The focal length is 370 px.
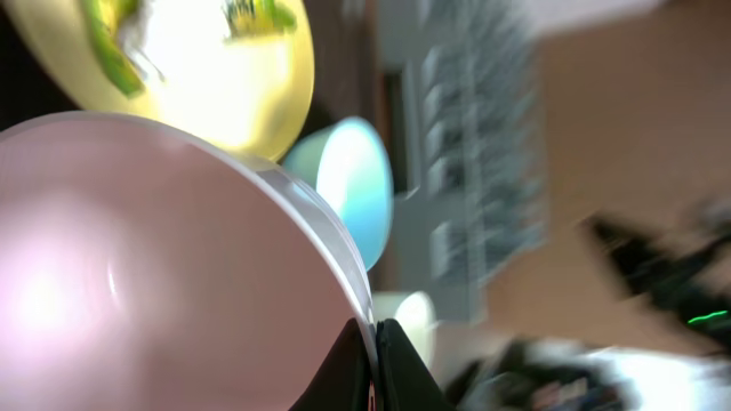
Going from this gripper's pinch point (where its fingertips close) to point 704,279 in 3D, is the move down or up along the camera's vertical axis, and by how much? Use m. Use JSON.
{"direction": "down", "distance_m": 0.040}

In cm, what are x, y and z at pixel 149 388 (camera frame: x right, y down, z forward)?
(-7.7, 6.4, 12.9)

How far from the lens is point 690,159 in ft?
2.701

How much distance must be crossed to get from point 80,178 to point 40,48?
0.089 metres

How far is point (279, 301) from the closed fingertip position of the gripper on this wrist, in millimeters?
42

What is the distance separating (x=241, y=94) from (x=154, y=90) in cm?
6.2

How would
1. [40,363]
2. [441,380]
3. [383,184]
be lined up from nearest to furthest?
[40,363] < [383,184] < [441,380]

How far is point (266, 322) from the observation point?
128 millimetres

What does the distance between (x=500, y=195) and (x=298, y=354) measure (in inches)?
27.93

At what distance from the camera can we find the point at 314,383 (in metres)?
0.064

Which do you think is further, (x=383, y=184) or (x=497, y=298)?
(x=497, y=298)

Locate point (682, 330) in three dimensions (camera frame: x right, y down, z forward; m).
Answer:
(0.330, 0.130, 0.386)

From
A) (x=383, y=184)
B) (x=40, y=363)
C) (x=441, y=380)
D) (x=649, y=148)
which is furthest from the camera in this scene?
(x=649, y=148)

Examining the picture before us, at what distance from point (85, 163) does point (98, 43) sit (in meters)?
0.111

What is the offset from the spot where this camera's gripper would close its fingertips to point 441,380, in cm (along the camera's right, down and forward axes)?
(11.3, 23.4, 47.2)

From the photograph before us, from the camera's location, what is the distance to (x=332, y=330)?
118 millimetres

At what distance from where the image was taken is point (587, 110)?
2.995 ft

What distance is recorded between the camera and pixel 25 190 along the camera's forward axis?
0.336ft

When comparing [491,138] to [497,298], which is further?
[497,298]

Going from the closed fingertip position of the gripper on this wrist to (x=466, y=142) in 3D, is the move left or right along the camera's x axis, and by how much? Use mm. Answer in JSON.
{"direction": "right", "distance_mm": 104}

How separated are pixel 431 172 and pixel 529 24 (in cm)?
74.7

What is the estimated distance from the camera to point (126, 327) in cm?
12.8

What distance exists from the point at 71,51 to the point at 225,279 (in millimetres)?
138

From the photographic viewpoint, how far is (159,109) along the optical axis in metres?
0.208

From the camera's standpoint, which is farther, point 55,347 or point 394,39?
point 394,39

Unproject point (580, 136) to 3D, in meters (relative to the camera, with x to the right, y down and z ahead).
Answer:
(0.531, -0.176, 0.923)

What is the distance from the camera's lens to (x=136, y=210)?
120 mm
